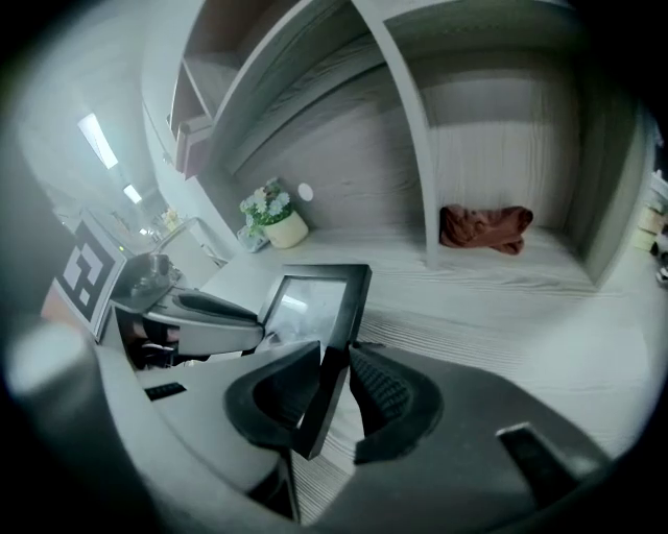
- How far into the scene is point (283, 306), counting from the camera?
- About 150 mm
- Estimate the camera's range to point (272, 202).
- About 355 mm
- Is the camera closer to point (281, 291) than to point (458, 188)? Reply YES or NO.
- YES
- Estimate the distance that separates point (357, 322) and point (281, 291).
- About 85 mm
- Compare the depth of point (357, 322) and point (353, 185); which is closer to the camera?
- Point (357, 322)
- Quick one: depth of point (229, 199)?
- About 505 mm
